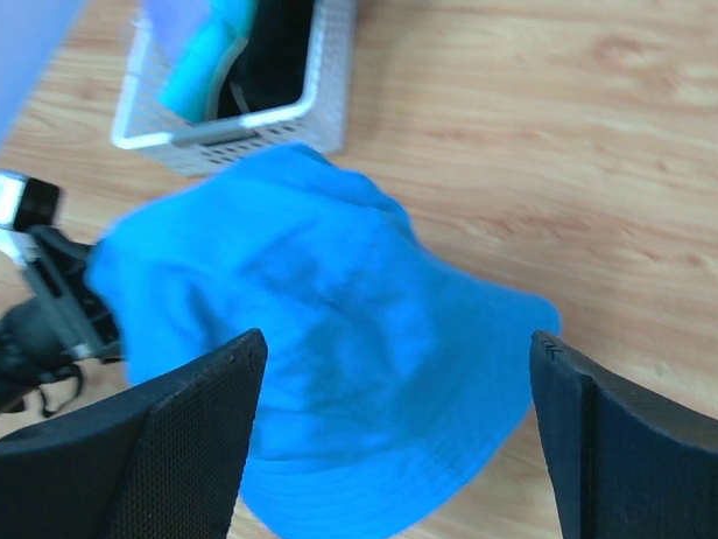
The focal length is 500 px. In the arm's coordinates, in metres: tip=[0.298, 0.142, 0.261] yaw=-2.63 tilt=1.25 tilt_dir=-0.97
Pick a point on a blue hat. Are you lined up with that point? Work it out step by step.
Blue hat: pixel (280, 250)
Going straight down, the gripper lands at: (502, 422)
Error right in the picture ≈ -0.050 m
Error up in the picture ≈ 0.041 m
Picture right, in the arm's axes = (cos(yaw), sin(yaw)) = (cos(-2.63), sin(-2.63)) = (-0.872, -0.490)
Picture up, in the arm's axes = (-sin(yaw), cos(yaw)) = (0.490, -0.872)
Move = error right × picture right + error up × picture up = -0.050 × (-0.872, -0.490) + 0.041 × (0.490, -0.872) = (0.064, -0.011) m
New position = tip + move = (0.298, 0.142) + (0.064, -0.011) = (0.362, 0.131) m
Distance to move = √(0.064² + (-0.011)²) = 0.065 m
Lined up (within 0.02 m)? 0.065 ≥ 0.02, so no
